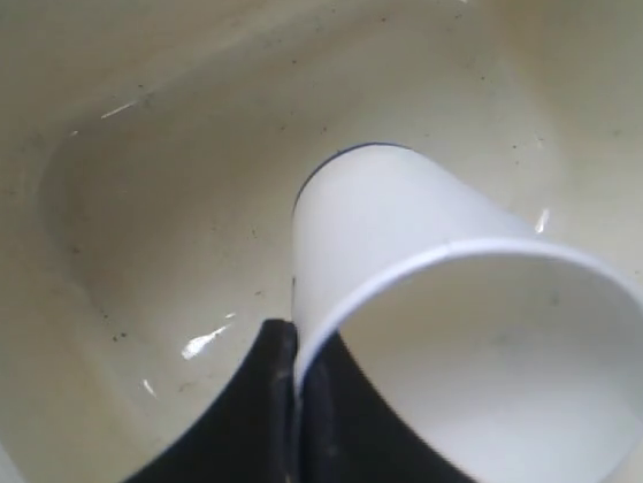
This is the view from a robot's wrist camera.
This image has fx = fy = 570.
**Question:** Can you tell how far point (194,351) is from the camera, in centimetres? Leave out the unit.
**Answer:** 22.7

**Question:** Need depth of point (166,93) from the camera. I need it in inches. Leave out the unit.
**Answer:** 8.6

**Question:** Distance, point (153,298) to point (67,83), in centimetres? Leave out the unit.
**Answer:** 8.6

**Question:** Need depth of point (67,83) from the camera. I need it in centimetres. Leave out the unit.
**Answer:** 20.0

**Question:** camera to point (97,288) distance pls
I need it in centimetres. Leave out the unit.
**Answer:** 21.5

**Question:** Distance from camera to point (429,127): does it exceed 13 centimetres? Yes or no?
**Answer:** yes

